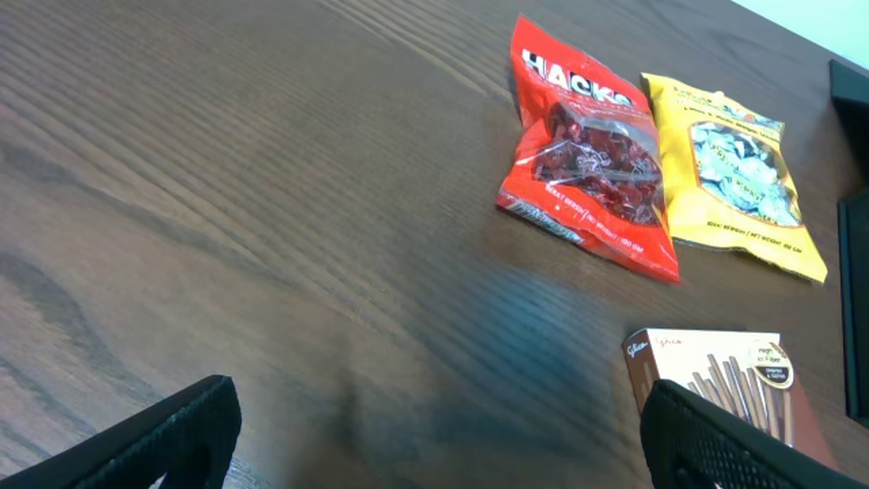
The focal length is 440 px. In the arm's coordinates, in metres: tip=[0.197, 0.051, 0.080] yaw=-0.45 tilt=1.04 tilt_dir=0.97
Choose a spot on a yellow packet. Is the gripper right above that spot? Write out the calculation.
Yellow packet: at (728, 184)
Spot straight below the gripper: (377, 453)
Gap right in the image ≈ 0.199 m
Gap up in the image ≈ 0.153 m
Image right, in the arm's axes = (cos(yaw), sin(yaw)) = (cos(-0.45), sin(-0.45)) = (0.900, -0.435)
Image up, in the arm's axes = (-sin(yaw), cos(yaw)) = (0.435, 0.900)
Move = gap right * image right + gap up * image up = 0.199 * (0.900, -0.435) + 0.153 * (0.435, 0.900) = (0.246, 0.051) m
Goal = tip + move = (0.197, 0.051) + (0.246, 0.051) = (0.443, 0.102) m
Distance to move = sqrt(0.246^2 + 0.051^2) = 0.251 m
Lined up (within 0.02 m)? 0.251 >= 0.02, so no
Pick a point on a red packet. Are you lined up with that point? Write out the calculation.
Red packet: at (584, 184)
Spot straight below the gripper: (377, 453)
Gap right in the image ≈ 0.093 m
Gap up in the image ≈ 0.126 m
Image right, in the arm's axes = (cos(yaw), sin(yaw)) = (cos(-0.45), sin(-0.45)) = (0.900, -0.435)
Image up, in the arm's axes = (-sin(yaw), cos(yaw)) = (0.435, 0.900)
Move = gap right * image right + gap up * image up = 0.093 * (0.900, -0.435) + 0.126 * (0.435, 0.900) = (0.139, 0.073) m
Goal = tip + move = (0.197, 0.051) + (0.139, 0.073) = (0.336, 0.124) m
Distance to move = sqrt(0.139^2 + 0.073^2) = 0.157 m
Lined up (within 0.02 m)? 0.157 >= 0.02, so no
